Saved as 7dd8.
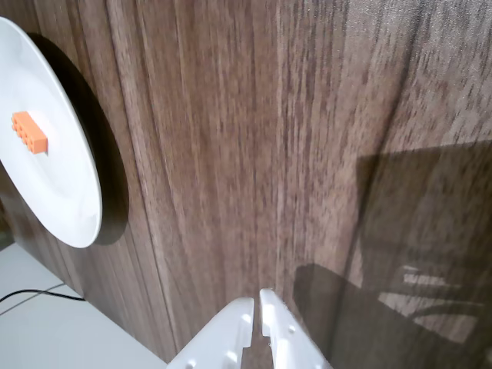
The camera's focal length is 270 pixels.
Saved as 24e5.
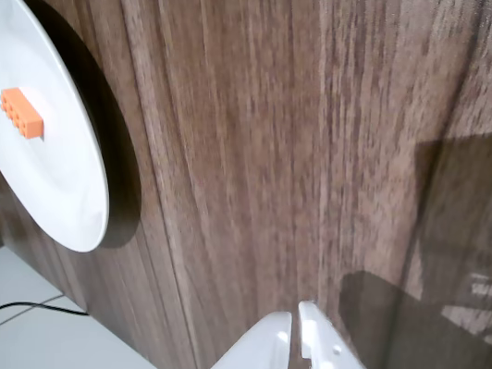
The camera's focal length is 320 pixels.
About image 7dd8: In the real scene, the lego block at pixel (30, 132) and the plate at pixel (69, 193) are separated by 55 millimeters, point to point.
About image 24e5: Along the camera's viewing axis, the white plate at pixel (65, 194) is 237 millimeters out.
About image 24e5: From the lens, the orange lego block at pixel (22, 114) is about 213 millimeters away.
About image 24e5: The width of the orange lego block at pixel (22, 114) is 16 millimeters.
